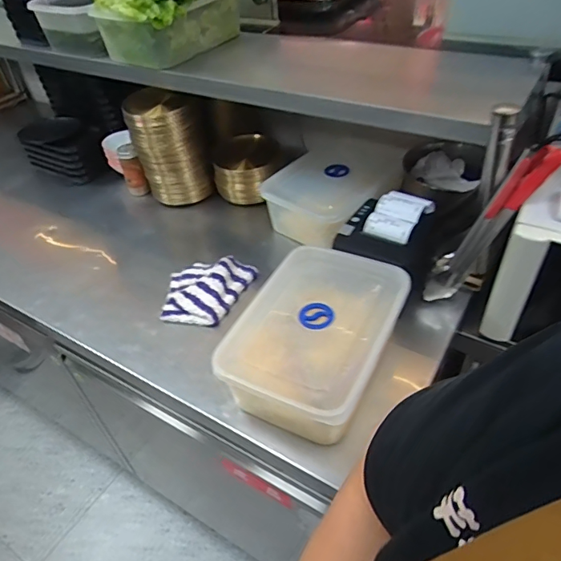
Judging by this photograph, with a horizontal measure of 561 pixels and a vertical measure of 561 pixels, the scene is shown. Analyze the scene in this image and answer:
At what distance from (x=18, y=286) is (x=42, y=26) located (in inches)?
25.03

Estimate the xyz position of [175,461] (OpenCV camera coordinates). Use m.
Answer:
(-0.253, 0.434, 1.132)

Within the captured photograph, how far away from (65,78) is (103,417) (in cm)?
92.0

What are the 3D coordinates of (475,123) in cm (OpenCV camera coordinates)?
(29.6, -23.8, 71.5)

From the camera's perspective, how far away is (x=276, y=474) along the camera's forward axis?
0.742 metres

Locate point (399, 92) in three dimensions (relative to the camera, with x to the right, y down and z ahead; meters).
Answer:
(0.194, -0.306, 0.768)

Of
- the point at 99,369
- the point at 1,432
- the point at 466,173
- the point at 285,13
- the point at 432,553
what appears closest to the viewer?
the point at 432,553

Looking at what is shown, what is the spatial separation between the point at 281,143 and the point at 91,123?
0.618 m

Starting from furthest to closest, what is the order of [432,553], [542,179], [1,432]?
[1,432], [542,179], [432,553]

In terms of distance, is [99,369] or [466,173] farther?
[466,173]

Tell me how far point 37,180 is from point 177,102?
550mm

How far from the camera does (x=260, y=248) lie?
1.092 metres

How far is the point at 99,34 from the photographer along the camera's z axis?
1.045 meters

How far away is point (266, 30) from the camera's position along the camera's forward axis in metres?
1.195

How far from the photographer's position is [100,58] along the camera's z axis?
43.36 inches

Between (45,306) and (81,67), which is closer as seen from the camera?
(45,306)

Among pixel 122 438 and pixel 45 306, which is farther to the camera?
pixel 122 438

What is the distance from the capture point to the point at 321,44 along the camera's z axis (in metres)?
1.012

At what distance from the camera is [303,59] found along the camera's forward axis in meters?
1.044

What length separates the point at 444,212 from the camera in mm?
869

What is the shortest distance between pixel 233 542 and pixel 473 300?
88.4 centimetres

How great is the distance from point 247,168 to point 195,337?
46.0 cm

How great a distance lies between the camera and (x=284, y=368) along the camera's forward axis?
0.660 meters
